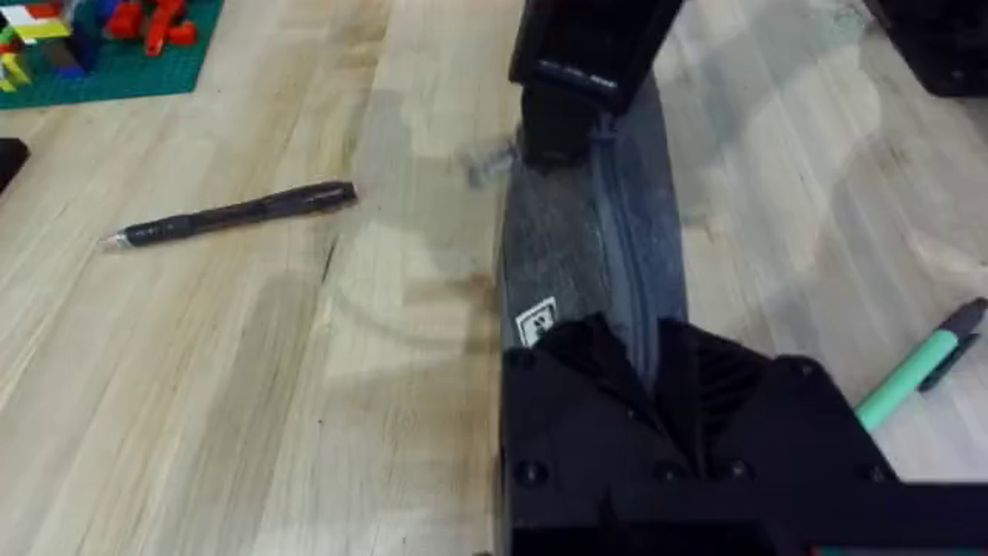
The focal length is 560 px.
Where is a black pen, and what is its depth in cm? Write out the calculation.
Location: (233, 213)
Edges: (100, 240), (355, 190)
Apparent size = √((355 - 100)² + (240 - 190)²) = 260 px
True size ≈ 14.9 cm
Depth = focal length · true size / apparent size = 560 · 14.9 / 260 = 32.1 cm
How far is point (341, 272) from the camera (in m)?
0.305
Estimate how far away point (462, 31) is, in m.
0.440
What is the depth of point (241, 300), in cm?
29.6
